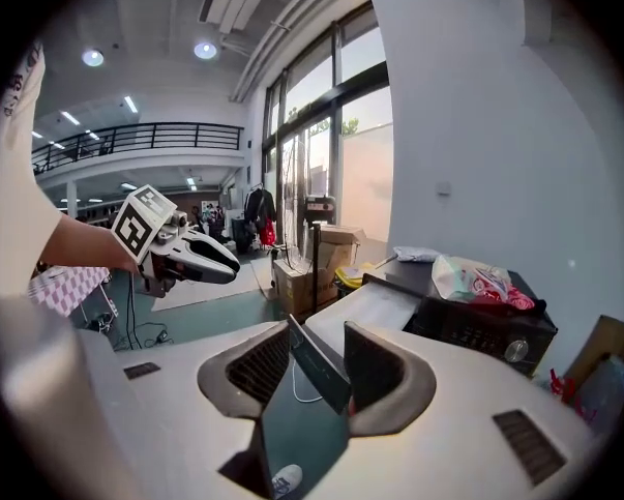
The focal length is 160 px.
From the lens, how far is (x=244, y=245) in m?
3.519

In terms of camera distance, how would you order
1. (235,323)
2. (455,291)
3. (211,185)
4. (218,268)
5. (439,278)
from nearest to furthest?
(218,268) < (455,291) < (439,278) < (235,323) < (211,185)

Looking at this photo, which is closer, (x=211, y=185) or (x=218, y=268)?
(x=218, y=268)

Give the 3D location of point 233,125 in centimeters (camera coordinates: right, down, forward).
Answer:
(-235.3, -366.1, 364.3)

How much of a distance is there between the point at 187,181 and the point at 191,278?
6.524 meters

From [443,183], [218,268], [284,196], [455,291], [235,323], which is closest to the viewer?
[218,268]

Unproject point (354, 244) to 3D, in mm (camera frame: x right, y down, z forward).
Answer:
(441, -54, 1592)

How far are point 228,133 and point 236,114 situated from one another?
65.4 cm

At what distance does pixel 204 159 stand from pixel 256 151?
158.6 centimetres

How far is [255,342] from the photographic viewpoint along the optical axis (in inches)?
2.75

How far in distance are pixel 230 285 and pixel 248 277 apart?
32.1 cm

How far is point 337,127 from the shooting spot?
5.636 ft

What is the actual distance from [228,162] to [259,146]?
3.849 ft

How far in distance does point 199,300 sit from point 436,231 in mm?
2432

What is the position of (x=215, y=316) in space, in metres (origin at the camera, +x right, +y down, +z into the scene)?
(-0.991, 0.680, 1.407)

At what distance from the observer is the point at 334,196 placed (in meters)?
2.001

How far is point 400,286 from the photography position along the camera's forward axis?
0.409m

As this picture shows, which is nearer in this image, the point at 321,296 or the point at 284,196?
the point at 321,296

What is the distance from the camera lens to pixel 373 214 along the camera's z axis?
1.618 m

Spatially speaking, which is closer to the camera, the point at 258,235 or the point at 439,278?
the point at 439,278

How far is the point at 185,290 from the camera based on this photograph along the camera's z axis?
1.800 m

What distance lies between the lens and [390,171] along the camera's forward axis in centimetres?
135.9

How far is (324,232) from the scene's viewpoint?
1598mm
